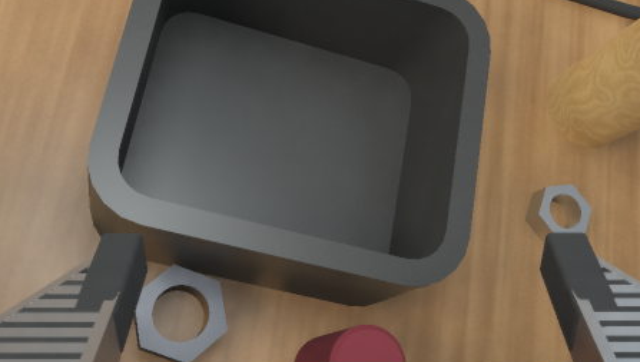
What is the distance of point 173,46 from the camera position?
265 mm

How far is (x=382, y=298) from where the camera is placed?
0.24 metres

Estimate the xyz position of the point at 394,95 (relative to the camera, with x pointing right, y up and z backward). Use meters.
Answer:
(0.027, 0.031, -0.282)

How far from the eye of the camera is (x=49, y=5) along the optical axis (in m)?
0.26

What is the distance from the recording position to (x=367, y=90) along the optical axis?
28.0cm

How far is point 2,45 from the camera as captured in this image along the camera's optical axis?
0.25m

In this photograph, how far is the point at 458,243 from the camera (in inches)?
8.66

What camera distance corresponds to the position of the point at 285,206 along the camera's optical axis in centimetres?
26.0

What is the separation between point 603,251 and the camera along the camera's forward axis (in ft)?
0.96
